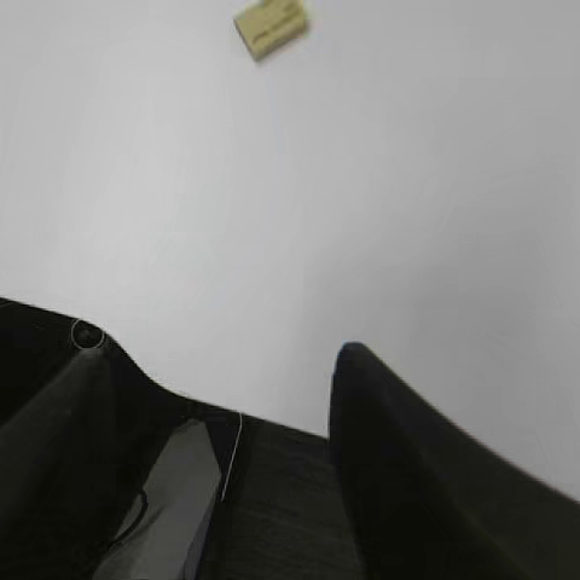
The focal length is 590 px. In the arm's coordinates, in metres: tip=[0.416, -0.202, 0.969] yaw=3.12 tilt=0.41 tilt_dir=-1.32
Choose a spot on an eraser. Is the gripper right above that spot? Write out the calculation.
Eraser: at (271, 27)
Going straight down, the gripper lands at: (257, 305)
Gap right in the image ≈ 0.007 m
Gap up in the image ≈ 0.136 m
Image right, in the arm's axes = (cos(yaw), sin(yaw)) = (cos(3.12), sin(3.12)) = (-1.000, 0.022)
Image up, in the arm's axes = (-sin(yaw), cos(yaw)) = (-0.022, -1.000)
Move = gap right × image right + gap up × image up = 0.007 × (-1.000, 0.022) + 0.136 × (-0.022, -1.000) = (-0.010, -0.136) m
Goal = tip + move = (0.416, -0.202) + (-0.010, -0.136) = (0.406, -0.338) m
Length of the move = √((-0.010)² + (-0.136)²) = 0.136 m
Lined up (within 0.02 m)? 0.136 ≥ 0.02, so no
